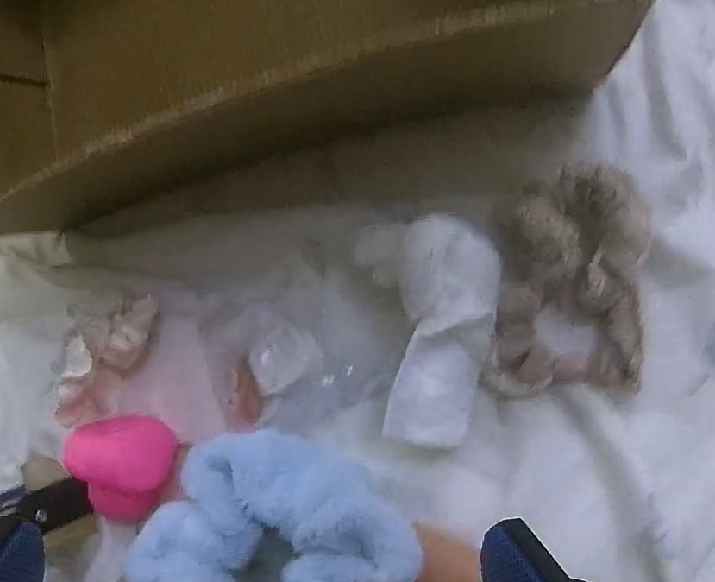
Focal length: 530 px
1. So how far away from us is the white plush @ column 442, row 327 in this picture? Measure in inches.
5.9
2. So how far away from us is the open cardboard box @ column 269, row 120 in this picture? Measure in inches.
6.2
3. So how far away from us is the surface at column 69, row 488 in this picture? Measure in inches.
7.3
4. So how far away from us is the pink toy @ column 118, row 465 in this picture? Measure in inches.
6.7
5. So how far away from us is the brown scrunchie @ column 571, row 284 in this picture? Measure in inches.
6.3
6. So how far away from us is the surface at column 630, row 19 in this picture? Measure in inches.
4.3
